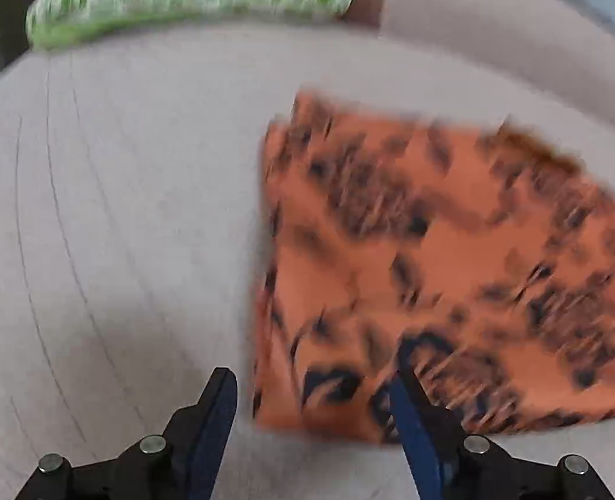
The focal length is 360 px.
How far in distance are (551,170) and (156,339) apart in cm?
35.7

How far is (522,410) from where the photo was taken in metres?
0.14

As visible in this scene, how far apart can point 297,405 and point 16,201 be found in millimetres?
256

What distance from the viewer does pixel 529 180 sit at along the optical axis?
24.8 cm

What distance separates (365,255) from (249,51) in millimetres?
333

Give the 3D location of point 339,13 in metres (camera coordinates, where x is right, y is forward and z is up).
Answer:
(0.048, 0.468, 0.369)

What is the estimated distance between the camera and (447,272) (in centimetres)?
18.7

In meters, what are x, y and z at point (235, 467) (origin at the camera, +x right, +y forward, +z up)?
(-0.031, 0.132, -0.093)

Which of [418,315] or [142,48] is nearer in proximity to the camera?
[418,315]

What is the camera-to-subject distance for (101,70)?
0.35 meters

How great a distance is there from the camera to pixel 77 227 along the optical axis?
19.7cm

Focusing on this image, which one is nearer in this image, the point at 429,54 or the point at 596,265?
the point at 596,265

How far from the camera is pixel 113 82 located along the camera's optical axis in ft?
1.06

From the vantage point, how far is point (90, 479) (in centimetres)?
6.0

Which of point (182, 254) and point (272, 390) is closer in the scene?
point (272, 390)

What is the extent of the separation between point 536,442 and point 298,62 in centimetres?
41.9

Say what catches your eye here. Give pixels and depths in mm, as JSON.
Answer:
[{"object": "orange floral garment", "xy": [475, 280], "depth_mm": 185}, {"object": "pale quilted cushion", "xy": [80, 245], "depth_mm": 189}]

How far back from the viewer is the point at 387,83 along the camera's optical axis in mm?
372
